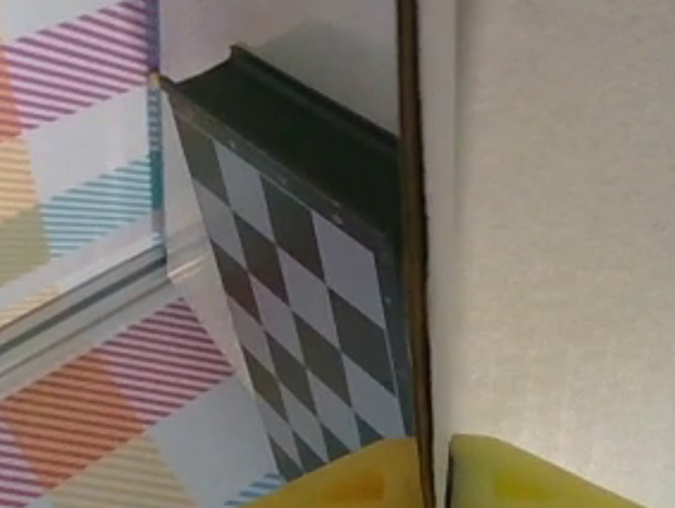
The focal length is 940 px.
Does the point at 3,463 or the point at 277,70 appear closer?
the point at 277,70

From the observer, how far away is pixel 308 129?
39.9 centimetres

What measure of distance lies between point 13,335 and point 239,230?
414mm

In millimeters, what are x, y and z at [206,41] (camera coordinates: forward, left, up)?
(494, 69, 113)

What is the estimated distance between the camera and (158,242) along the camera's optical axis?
848 mm

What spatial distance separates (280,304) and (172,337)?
0.404 meters

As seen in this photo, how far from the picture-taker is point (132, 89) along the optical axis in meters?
0.643

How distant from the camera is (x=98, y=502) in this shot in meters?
0.782

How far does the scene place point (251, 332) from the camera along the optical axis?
20.95 inches

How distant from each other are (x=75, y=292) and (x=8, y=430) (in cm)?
12.0

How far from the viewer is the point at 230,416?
2.708 feet

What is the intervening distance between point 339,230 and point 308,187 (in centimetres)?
2.1

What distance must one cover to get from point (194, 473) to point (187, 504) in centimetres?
2.5

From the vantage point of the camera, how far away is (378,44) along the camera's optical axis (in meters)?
0.355

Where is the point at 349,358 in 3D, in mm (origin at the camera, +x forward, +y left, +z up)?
(427, -6, -46)

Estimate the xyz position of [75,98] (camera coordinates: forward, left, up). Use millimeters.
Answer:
(616, 169, 102)

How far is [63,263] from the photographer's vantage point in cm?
78.1

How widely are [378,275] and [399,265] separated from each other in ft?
0.064

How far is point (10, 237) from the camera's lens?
2.315 feet

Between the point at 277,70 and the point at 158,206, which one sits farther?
the point at 158,206
